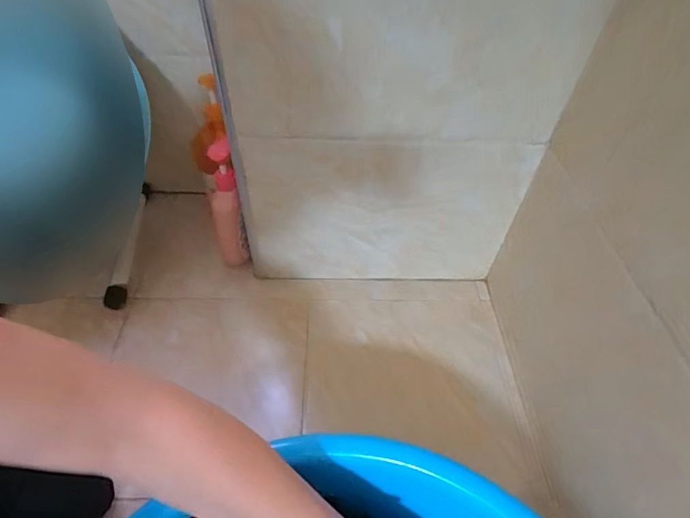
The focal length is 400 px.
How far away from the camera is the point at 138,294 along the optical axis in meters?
0.68

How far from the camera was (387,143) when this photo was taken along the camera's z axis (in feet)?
1.66

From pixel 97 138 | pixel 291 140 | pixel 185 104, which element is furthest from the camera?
pixel 185 104

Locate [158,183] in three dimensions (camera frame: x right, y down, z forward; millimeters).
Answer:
(-386, -156, 833)

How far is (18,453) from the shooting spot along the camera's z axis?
0.736 feet

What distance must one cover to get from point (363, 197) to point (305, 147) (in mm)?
115

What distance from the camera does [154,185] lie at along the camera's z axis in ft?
2.74

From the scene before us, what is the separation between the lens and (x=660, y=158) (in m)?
0.37

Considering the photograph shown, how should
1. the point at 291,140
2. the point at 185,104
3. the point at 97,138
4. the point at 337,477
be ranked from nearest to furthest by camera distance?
1. the point at 337,477
2. the point at 291,140
3. the point at 97,138
4. the point at 185,104

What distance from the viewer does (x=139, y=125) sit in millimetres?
545

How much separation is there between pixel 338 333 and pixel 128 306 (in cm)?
35.2

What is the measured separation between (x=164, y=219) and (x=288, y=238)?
343 mm

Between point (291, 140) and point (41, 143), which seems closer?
point (291, 140)

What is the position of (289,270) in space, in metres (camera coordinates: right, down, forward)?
(-0.095, 0.020, 0.691)

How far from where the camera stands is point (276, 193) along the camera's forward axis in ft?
1.84

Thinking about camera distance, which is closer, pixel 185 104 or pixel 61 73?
pixel 61 73

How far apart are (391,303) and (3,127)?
2.026 ft

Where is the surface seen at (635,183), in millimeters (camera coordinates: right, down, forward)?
(286, -75, 395)

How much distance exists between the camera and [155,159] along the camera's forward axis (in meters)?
0.79

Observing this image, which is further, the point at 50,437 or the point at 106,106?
the point at 106,106

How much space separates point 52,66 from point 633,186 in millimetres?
676

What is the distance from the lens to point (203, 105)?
0.64 m

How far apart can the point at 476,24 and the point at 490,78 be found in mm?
93
